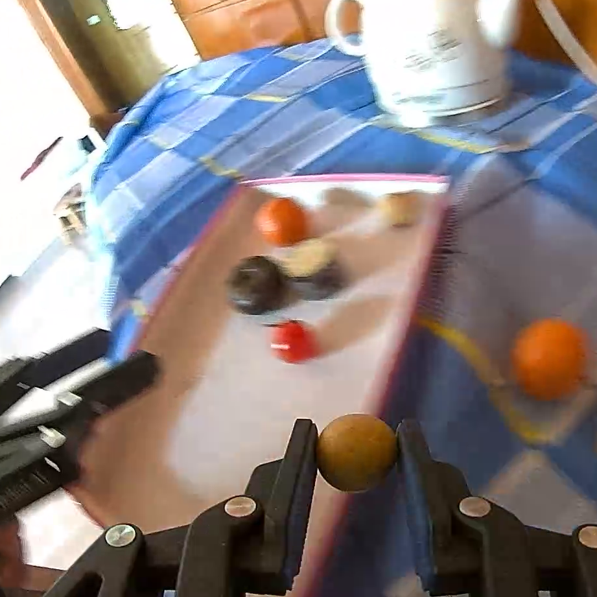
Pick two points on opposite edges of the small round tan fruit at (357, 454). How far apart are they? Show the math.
Actual span ≈ 2.3 cm
Edges: (353, 414), (362, 492)
Span in pixels = √((362 - 353)² + (492 - 414)²) = 79 px
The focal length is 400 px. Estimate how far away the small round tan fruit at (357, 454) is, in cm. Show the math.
Depth = focal length × actual span / span in pixels = 400 × 2.3 / 79 = 11.6 cm
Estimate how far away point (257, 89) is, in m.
0.596
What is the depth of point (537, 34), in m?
0.363
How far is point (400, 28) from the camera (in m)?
0.294
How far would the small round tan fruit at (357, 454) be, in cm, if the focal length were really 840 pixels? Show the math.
Depth = focal length × actual span / span in pixels = 840 × 2.3 / 79 = 24.5 cm
